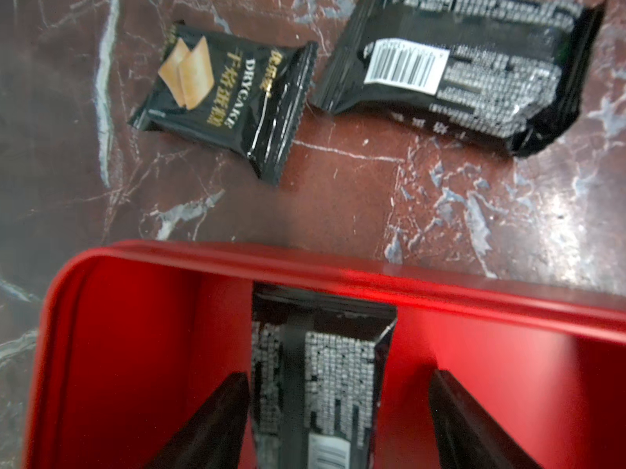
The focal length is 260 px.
Operator: In this view, is the black cookie packet at [245, 118] located to the left of the fingertips?
Robot: yes
Operator: As seen in the frame, should the black cookie packet at [245, 118] be carried up or down to reach the red storage box at [587, 370]?
Robot: down
Operator: Which horizontal direction should the red storage box at [587, 370] be moved so that it is in the centre of the image, not off to one side?
Robot: left
